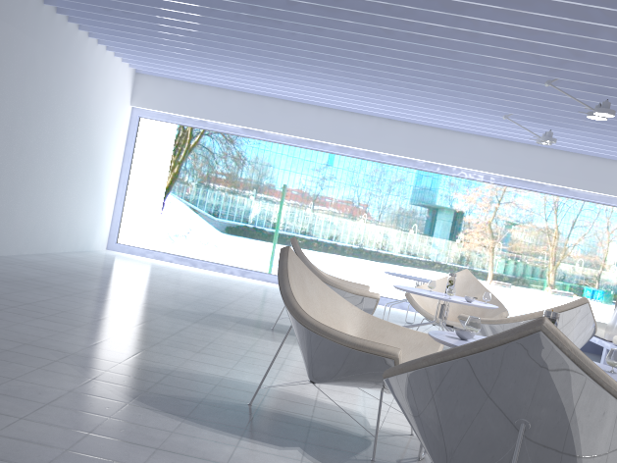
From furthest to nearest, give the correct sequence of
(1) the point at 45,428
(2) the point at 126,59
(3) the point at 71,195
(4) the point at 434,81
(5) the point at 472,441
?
(2) the point at 126,59, (3) the point at 71,195, (4) the point at 434,81, (1) the point at 45,428, (5) the point at 472,441

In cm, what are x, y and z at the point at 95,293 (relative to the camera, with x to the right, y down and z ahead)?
(-171, 50, 691)

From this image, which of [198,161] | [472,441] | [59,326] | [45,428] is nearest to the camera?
[472,441]

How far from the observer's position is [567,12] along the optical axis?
5.64 metres

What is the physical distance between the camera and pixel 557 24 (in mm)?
5982

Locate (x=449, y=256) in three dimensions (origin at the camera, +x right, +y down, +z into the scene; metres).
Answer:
(2.14, 0.39, 13.37)

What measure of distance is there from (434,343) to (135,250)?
8432 millimetres

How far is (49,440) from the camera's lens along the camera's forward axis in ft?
9.25

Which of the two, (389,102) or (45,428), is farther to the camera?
(389,102)

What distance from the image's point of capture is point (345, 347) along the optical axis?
11.1 ft

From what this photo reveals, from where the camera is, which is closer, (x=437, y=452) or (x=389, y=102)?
(x=437, y=452)

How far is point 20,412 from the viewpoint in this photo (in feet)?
10.1

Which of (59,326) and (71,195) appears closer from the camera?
(59,326)

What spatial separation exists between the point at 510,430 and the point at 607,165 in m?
9.88

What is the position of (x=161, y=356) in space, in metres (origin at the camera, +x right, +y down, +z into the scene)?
(-0.81, 0.69, 4.75)

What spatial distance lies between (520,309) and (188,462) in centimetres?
1102

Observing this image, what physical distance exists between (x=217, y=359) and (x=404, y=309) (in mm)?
7003

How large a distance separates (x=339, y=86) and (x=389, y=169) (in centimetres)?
369

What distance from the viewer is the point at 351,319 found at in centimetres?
418

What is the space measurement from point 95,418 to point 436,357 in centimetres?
148

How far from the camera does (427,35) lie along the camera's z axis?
7.08 metres

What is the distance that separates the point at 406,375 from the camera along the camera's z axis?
2.45 m

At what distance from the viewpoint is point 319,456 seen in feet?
10.9
